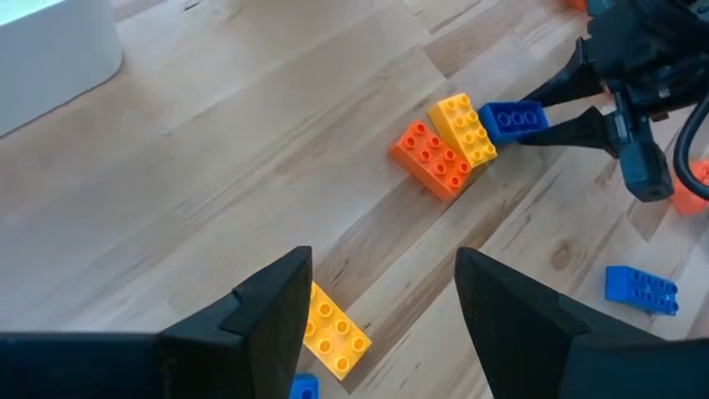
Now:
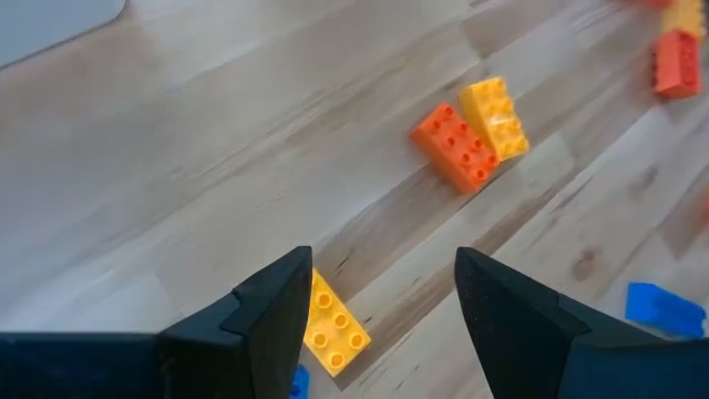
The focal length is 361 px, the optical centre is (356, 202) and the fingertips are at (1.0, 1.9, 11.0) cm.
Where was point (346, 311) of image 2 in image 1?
[346, 318]
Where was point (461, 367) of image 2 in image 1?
[459, 362]
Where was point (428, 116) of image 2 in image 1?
[403, 134]
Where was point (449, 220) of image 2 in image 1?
[433, 225]
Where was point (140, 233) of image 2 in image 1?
[151, 266]
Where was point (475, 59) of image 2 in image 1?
[441, 79]
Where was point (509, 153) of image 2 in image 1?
[479, 160]
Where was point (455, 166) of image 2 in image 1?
[432, 176]
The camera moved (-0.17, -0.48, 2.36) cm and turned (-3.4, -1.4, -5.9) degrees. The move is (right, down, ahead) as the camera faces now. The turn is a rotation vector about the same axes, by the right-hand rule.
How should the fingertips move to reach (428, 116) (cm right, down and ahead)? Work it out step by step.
Same point in image 1: (403, 134)
Lens distortion: small
Without the rotation = (403, 134) rotated by (3.4, 1.4, 5.9) degrees = (421, 117)
Disparity in x = 421 - 428 = -7 px, too small to triangulate
Depth ≈ 25.8 cm
Right of the camera = (x - centre x) · depth / focal length = (428 - 356) · 25.8 / 361 = 5.1 cm
Down from the camera = (y - centre y) · depth / focal length = (116 - 202) · 25.8 / 361 = -6.1 cm
Offset = (right, down, depth) - fingertips = (5.1, -6.1, 25.8) - (1.0, 1.9, 11.0) = (4.1, -8.0, 14.8) cm
Between the fingers? no
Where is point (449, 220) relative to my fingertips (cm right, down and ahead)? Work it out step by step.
Same point in image 1: (433, 225)
Lens distortion: small
Without the rotation = (433, 225) rotated by (3.4, 1.4, 5.9) degrees = (440, 212)
Disparity in x = 440 - 449 = -9 px, too small to triangulate
Depth ≈ 27.2 cm
Right of the camera = (x - centre x) · depth / focal length = (449 - 356) · 27.2 / 361 = 7.0 cm
Down from the camera = (y - centre y) · depth / focal length = (220 - 202) · 27.2 / 361 = 1.4 cm
Offset = (right, down, depth) - fingertips = (7.0, 1.4, 27.2) - (1.0, 1.9, 11.0) = (6.0, -0.5, 16.2) cm
Between the fingers? no
